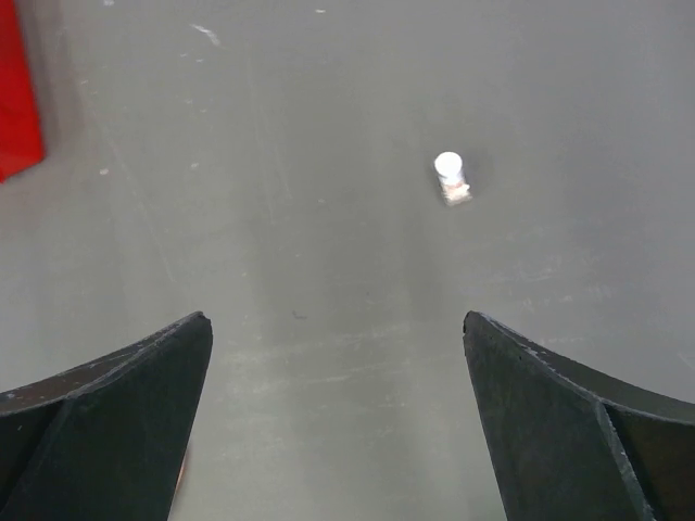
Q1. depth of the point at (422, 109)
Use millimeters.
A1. 357

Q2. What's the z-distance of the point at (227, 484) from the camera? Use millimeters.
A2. 394

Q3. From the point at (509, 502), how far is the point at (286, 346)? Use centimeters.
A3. 29.0

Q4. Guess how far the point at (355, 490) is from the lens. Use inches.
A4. 14.2

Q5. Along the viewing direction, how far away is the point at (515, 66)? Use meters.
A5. 0.338

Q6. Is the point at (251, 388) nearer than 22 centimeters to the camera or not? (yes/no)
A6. No

